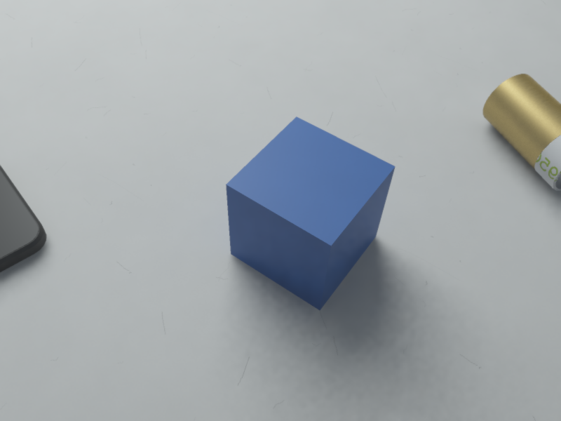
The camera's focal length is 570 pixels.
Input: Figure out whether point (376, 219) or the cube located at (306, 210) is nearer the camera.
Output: When the cube located at (306, 210) and point (376, 219) are compared by distance to the camera, the closer is the cube located at (306, 210).
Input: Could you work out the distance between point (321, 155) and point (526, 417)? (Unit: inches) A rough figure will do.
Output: Taking depth into account, point (321, 155) and point (526, 417) are 5 in apart.
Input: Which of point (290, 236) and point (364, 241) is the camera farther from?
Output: Checking point (290, 236) against point (364, 241), the farther from the camera turns out to be point (364, 241).
